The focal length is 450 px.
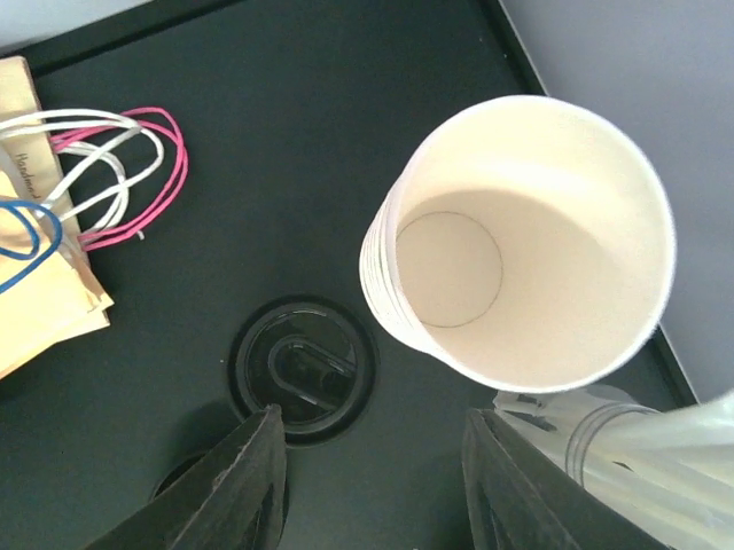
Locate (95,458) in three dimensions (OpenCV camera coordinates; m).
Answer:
(-0.190, 0.130, 0.316)

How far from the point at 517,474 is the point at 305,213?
0.294 metres

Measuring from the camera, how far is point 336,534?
0.321 m

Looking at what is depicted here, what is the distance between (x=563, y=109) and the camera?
0.133m

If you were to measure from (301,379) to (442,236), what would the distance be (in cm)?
10.8

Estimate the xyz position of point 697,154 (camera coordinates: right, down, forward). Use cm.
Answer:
(22.2, -8.1, 29.3)

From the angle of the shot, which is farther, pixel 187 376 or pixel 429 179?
pixel 187 376

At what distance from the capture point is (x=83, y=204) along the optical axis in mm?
303

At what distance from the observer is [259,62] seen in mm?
351

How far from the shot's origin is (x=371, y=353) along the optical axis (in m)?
0.252

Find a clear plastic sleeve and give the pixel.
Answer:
[642,458]

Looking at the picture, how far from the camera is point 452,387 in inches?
13.21

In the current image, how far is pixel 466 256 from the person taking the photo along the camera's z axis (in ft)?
0.778

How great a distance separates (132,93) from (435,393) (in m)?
0.325

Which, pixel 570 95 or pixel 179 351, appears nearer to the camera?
pixel 179 351

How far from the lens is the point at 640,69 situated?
30.8 cm

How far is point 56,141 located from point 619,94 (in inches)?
16.52

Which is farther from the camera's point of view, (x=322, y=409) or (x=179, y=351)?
(x=179, y=351)
